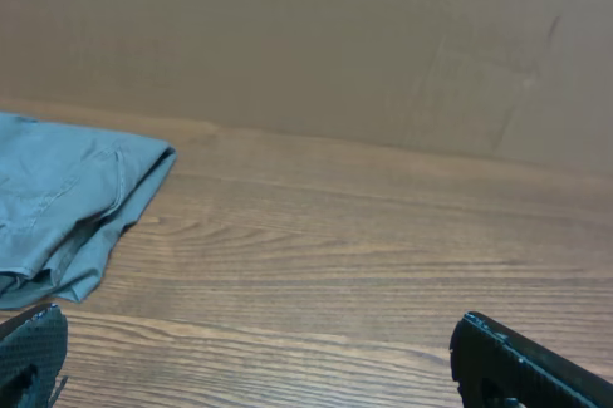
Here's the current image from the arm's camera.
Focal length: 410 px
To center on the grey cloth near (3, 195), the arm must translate left.
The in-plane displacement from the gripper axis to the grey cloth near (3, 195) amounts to 8.4 inches left and 3.3 inches down.
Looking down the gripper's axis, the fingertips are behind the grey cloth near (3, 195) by 8.8 inches.
